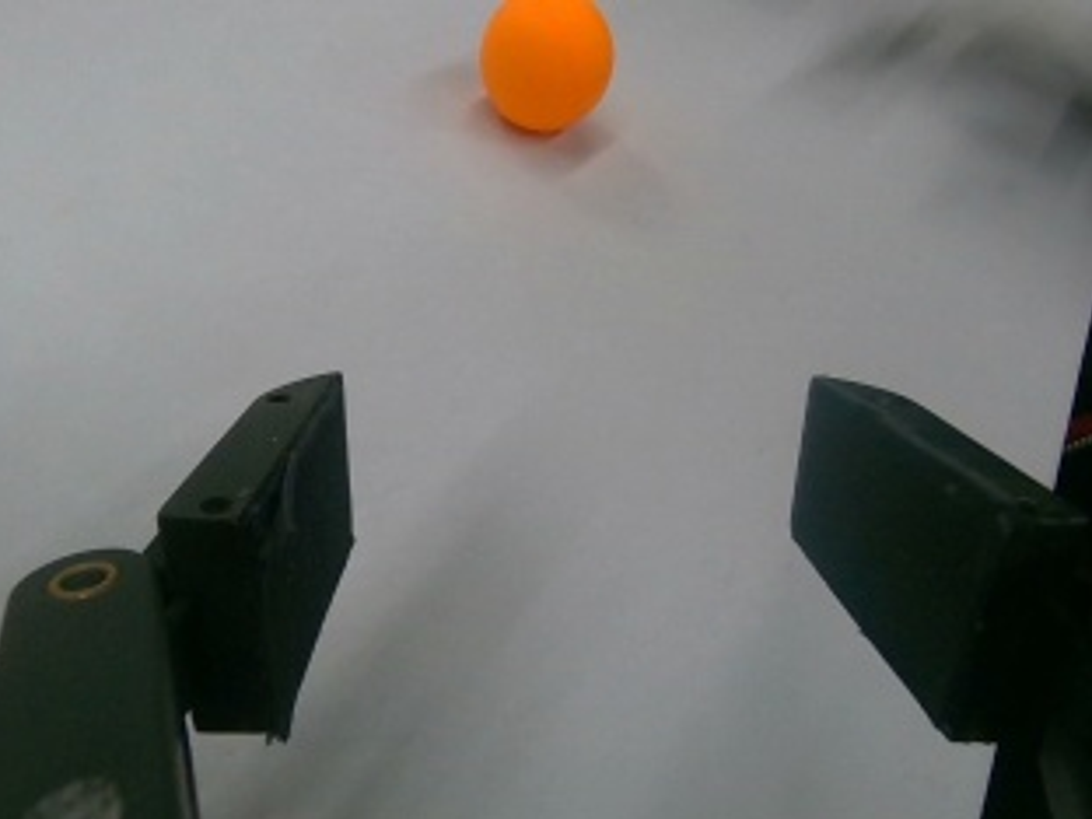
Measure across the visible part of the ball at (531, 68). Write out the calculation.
Real size ≈ 3.9 cm
Edge pixels: (481, 68), (614, 68)
Size in the image = 614 − 481 = 133 px
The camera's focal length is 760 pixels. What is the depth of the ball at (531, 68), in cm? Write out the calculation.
Depth = focal length × real size / size in the image = 760 × 3.9 / 133 = 22.3 cm
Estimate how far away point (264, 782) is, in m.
0.123
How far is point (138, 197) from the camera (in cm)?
19.0
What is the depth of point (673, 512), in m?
0.170
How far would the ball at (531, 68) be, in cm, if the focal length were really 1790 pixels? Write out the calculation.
Depth = focal length × real size / size in the image = 1790 × 3.9 / 133 = 52.5 cm
